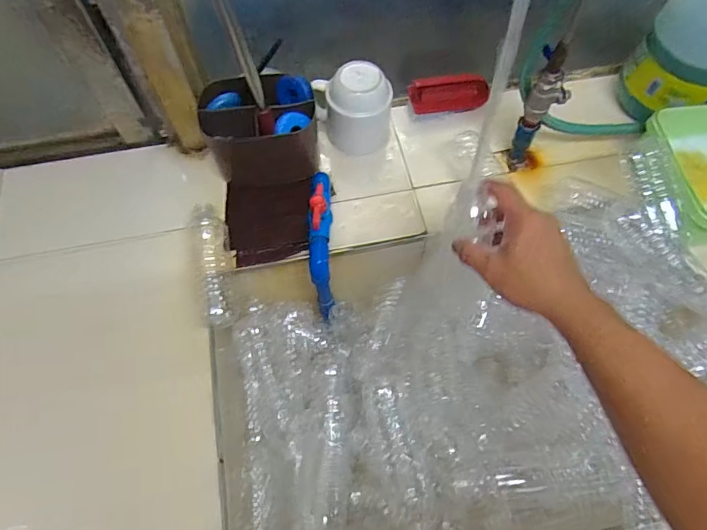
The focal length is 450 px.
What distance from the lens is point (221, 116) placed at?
2.054 feet

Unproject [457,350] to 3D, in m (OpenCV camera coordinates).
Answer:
(0.145, 0.120, 0.632)

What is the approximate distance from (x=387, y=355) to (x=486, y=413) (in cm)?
15.5

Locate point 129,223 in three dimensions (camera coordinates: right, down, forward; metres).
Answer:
(-0.372, -0.069, 0.753)

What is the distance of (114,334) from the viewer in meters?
0.801

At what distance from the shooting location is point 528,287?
1.290ft

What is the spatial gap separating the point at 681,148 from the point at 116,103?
0.861 metres

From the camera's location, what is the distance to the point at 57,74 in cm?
61.5

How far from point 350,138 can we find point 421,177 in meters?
0.152

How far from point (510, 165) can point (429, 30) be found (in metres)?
0.238

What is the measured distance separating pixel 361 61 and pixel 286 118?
0.463 ft

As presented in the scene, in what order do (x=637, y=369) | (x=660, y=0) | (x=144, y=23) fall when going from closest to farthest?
(x=637, y=369) → (x=144, y=23) → (x=660, y=0)

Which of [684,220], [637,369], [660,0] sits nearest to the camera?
[637,369]

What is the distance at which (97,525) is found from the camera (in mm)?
707

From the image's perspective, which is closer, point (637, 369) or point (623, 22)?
point (637, 369)

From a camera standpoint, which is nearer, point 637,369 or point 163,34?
point 637,369

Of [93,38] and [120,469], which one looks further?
[120,469]

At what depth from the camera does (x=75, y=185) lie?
2.247 ft

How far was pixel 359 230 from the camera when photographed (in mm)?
647

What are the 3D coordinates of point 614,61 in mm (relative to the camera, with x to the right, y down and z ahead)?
(441, -344, 763)

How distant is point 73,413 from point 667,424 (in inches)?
30.38

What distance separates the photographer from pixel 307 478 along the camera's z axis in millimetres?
541

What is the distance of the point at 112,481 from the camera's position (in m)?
0.734
